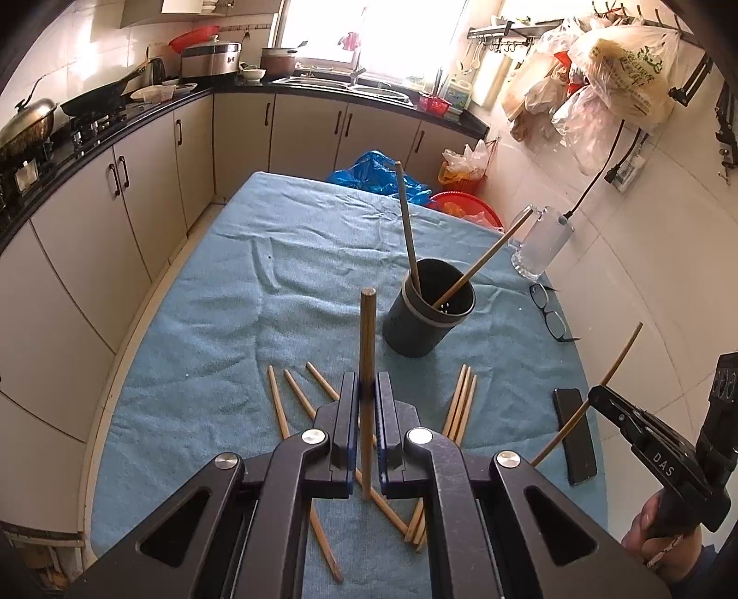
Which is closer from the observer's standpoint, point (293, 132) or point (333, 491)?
point (333, 491)

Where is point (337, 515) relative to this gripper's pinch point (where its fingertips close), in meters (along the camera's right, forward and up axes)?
(-0.028, 0.085, -0.163)

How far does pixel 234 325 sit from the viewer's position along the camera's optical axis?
31.4 cm

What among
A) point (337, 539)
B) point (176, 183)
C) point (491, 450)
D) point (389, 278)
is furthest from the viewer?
point (176, 183)

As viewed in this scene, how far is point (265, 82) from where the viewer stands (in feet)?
3.521

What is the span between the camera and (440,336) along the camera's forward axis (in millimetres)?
314

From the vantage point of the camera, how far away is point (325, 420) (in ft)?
0.290

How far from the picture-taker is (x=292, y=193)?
0.515m

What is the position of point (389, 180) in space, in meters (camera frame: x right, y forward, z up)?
(0.071, 0.845, 0.407)

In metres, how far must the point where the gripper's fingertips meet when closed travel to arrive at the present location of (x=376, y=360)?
0.210

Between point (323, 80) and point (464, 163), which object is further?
point (323, 80)

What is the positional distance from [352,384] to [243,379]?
8.59 inches

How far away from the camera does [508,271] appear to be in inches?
21.21

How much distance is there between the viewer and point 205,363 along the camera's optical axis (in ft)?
0.899

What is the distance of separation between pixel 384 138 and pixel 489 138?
1.743ft

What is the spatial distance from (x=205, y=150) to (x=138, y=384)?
4.815 feet

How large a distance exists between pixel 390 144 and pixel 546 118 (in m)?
0.810

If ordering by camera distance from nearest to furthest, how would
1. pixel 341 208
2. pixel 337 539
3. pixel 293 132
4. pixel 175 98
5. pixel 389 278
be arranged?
pixel 337 539
pixel 389 278
pixel 341 208
pixel 175 98
pixel 293 132

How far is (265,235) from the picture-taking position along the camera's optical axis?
1.386ft

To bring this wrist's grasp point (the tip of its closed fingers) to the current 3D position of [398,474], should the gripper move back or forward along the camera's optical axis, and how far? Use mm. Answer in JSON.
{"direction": "back", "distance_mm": 65}

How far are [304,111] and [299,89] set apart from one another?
12.6 cm

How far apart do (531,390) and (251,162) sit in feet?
5.362

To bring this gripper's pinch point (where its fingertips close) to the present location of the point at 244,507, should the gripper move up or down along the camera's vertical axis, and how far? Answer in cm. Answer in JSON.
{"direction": "down", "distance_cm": 1.8}

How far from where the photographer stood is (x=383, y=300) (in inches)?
15.78

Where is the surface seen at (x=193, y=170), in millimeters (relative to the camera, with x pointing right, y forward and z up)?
(-899, 1148, 710)

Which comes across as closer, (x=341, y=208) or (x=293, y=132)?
(x=341, y=208)

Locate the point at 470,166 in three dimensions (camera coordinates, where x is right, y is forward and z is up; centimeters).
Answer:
(46.1, 109.1, 62.6)
